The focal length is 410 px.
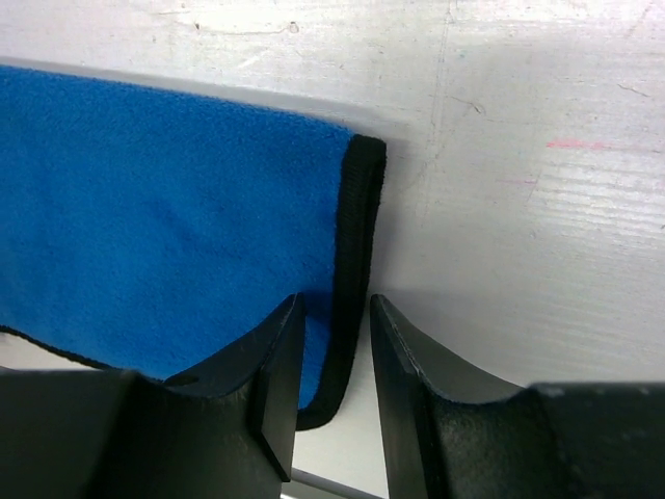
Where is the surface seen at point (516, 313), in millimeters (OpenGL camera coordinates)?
(58, -19, -135)

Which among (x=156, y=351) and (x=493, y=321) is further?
(x=156, y=351)

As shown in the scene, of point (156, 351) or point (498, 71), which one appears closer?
point (498, 71)

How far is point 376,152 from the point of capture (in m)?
0.12

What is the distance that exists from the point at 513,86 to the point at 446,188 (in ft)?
0.11

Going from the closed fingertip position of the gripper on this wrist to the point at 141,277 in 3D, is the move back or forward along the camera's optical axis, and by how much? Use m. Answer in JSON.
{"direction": "forward", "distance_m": 0.024}

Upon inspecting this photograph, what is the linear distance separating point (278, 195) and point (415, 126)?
0.05 meters

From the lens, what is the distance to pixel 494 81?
110 mm

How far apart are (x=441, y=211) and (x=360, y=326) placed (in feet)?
0.17

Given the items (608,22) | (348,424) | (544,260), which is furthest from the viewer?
(348,424)

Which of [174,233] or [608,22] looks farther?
[174,233]

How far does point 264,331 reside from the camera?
107 millimetres

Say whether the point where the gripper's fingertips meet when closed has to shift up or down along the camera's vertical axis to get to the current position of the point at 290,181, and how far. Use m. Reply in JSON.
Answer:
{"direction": "up", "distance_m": 0.042}

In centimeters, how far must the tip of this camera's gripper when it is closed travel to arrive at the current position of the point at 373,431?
6.9

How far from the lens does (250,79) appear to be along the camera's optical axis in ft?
0.43

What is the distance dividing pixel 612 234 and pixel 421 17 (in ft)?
0.27

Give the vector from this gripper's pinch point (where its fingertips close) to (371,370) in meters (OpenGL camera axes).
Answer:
(0.014, -0.028, -0.016)

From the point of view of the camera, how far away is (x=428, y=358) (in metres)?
0.09

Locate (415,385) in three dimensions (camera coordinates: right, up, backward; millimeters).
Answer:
(13, -23, -72)

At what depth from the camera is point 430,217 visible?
13.1 cm

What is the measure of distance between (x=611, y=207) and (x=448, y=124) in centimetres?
5.1

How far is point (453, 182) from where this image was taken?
0.408ft

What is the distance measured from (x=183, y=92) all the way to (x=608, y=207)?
0.14 meters

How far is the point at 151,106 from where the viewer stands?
0.14 m

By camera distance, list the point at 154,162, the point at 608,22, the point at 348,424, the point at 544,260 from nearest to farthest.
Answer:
the point at 608,22 < the point at 544,260 < the point at 154,162 < the point at 348,424

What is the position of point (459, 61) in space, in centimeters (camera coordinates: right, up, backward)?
(3.2, 5.3, -11.1)

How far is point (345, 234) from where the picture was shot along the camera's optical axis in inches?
5.10
